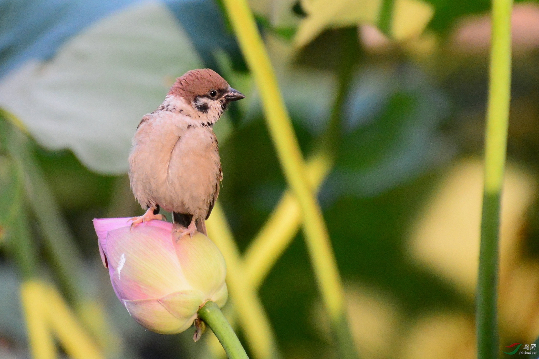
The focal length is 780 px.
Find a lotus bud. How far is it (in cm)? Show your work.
Pixel: (160, 272)
Endpoints: (94, 226), (221, 306)
Size in pixels = √((221 - 94)² + (306 - 226)²) = 150 px
Real size ≈ 7.5 cm
Distance = focal length × real size / size in pixels = 780 × 7.5 / 150 = 39.0 cm
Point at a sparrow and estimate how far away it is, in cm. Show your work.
Pixel: (180, 152)
Endpoints: (177, 238), (201, 70)
Size in pixels = √((201 - 177)² + (238 - 70)²) = 170 px
Real size ≈ 9.2 cm
Distance = focal length × real size / size in pixels = 780 × 9.2 / 170 = 42.2 cm
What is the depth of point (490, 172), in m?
0.465
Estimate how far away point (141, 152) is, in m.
0.421
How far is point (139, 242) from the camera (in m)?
0.390
